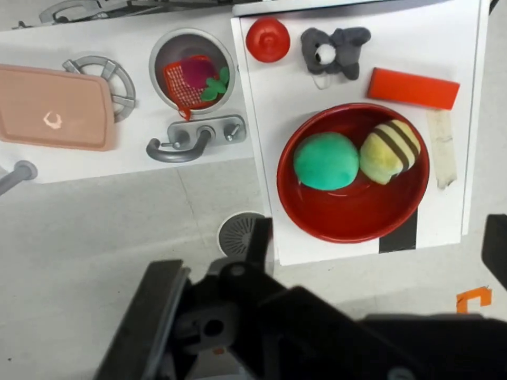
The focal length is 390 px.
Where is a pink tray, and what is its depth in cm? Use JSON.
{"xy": [49, 105], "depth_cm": 73.6}
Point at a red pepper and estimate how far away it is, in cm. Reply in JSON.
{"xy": [268, 40], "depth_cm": 34.1}
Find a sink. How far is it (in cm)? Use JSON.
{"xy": [182, 45], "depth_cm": 74.5}
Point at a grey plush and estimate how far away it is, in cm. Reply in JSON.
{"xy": [334, 52], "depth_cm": 35.8}
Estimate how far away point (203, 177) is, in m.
1.329
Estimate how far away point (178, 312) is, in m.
0.101
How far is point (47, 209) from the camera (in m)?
1.352
